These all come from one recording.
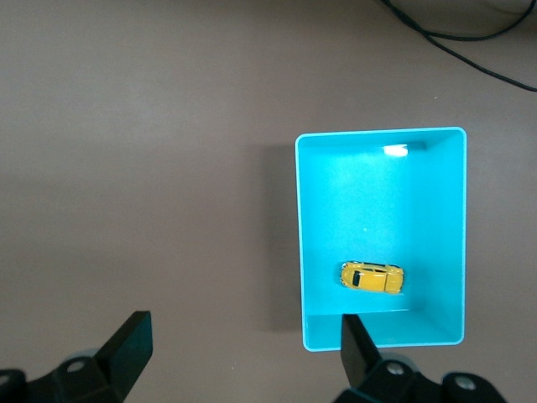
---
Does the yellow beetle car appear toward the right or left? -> right
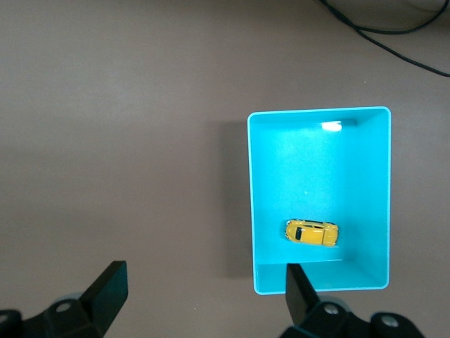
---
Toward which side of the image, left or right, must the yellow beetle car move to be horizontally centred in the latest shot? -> left
